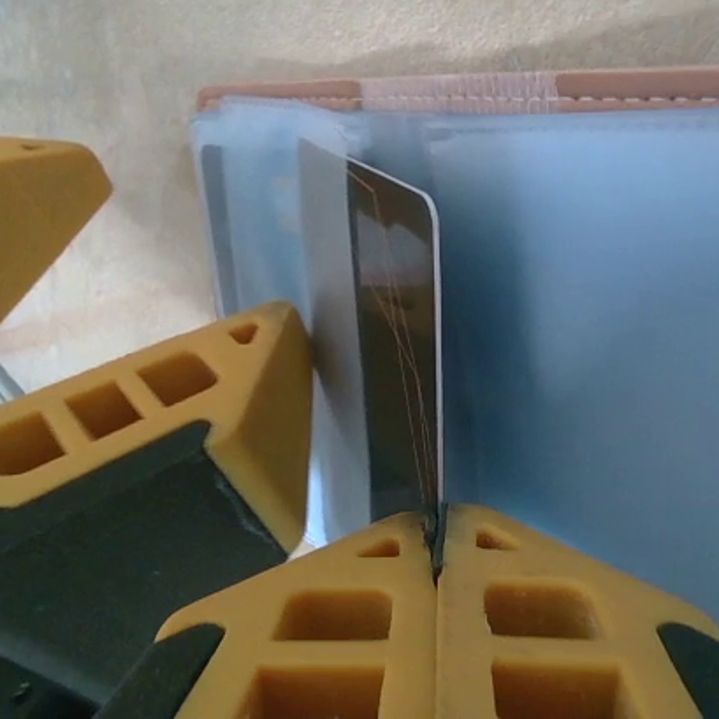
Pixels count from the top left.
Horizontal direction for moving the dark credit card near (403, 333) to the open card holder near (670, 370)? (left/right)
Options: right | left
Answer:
right
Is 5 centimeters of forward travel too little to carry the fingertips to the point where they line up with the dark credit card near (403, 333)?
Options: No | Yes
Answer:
No
